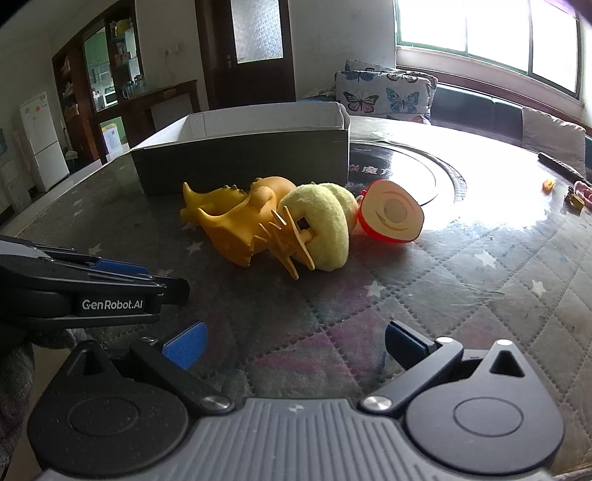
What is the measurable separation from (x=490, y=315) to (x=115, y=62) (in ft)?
12.302

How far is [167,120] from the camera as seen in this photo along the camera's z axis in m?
2.376

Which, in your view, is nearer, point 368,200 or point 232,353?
point 232,353

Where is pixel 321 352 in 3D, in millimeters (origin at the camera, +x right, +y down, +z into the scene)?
(15, 58, 159)

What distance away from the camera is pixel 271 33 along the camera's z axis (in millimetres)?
1879

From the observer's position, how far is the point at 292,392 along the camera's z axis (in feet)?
0.460

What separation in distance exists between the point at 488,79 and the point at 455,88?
2.556ft

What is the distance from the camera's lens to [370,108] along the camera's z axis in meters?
1.471

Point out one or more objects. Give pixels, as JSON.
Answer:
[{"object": "glass turntable", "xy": [426, 167]}]

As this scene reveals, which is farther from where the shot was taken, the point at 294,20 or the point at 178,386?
the point at 294,20

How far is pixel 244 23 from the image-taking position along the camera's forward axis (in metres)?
1.849

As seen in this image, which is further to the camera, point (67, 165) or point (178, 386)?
point (67, 165)

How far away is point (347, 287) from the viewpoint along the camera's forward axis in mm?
198

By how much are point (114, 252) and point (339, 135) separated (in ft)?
0.924

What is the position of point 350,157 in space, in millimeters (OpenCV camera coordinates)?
(84, -153, 401)

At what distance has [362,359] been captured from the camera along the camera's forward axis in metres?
0.152

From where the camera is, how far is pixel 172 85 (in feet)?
6.378

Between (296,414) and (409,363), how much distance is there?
0.213 ft
